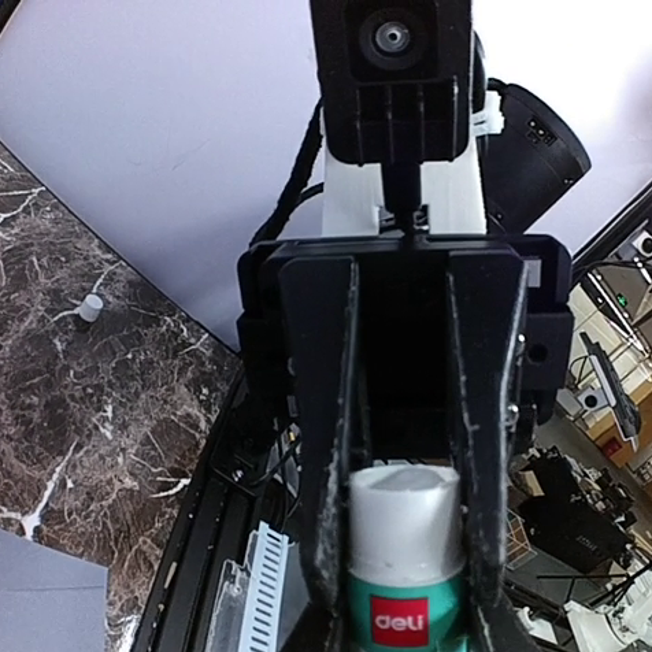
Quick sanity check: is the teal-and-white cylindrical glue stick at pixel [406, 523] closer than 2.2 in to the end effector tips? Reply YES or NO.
YES

